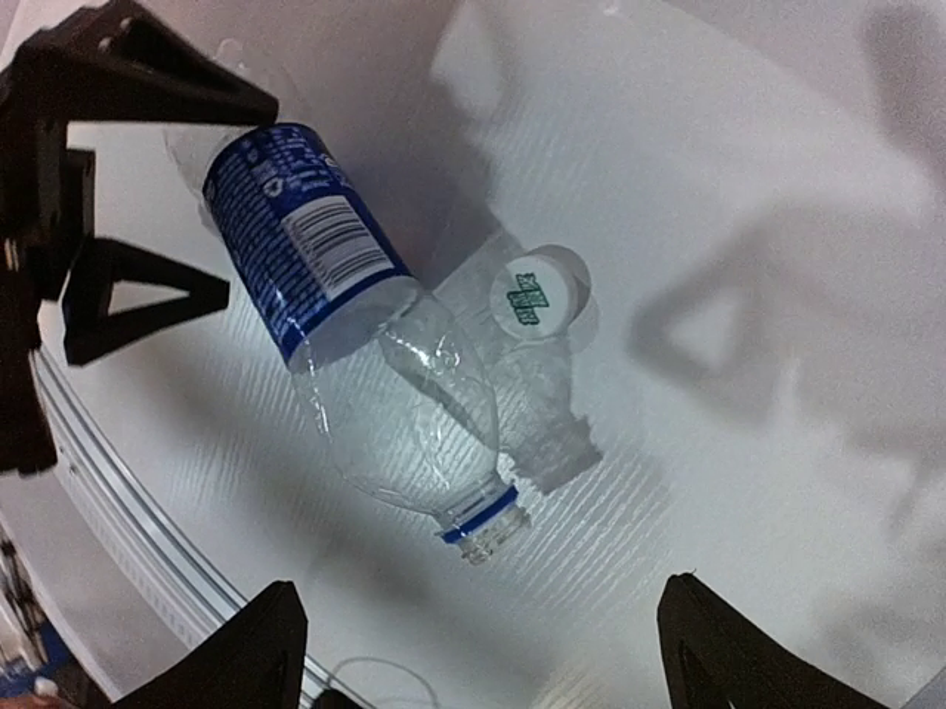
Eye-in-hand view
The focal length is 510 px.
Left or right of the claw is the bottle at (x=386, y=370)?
Left.
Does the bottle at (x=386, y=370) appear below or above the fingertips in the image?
Above.
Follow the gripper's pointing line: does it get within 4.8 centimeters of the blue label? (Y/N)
N.
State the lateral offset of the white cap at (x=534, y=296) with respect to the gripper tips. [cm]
2.0 centimeters to the right.
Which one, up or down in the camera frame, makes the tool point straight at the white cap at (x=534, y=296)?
Up.
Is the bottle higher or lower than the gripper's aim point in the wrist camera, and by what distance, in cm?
2.2 centimeters up.
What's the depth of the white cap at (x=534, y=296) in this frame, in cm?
Roughly 17.9 centimeters.
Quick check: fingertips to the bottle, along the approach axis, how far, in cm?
Roughly 6.7 centimeters.
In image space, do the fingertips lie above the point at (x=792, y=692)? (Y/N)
Y.
